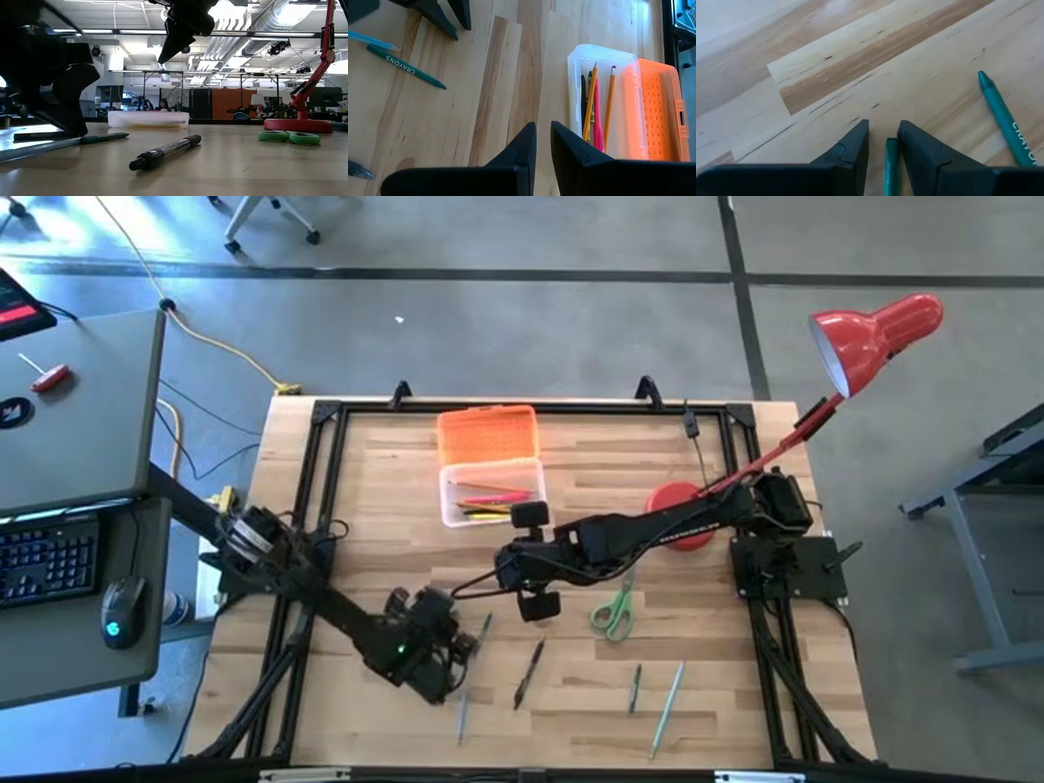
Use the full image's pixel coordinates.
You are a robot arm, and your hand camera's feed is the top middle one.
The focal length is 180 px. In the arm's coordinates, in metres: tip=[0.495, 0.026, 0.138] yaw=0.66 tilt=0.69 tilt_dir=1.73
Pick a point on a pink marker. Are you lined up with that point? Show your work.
Pink marker: at (598, 125)
Going straight down, the gripper lands at: (494, 134)
Error right in the picture: about 0.163 m
Error up in the picture: about 0.016 m
Picture right, in the arm's axes = (cos(yaw), sin(yaw)) = (cos(0.66), sin(0.66)) = (0.790, 0.613)
Picture up, in the arm's axes = (-sin(yaw), cos(yaw)) = (-0.613, 0.790)
Move = error right * picture right + error up * picture up = 0.163 * (0.790, 0.613) + 0.016 * (-0.613, 0.790) = (0.119, 0.113) m
New position = tip + move = (0.495, 0.026) + (0.119, 0.113) = (0.614, 0.139) m
Length of the move = sqrt(0.119^2 + 0.113^2) = 0.164 m
Lined up (within 0.02 m)? 0.164 >= 0.02, so no
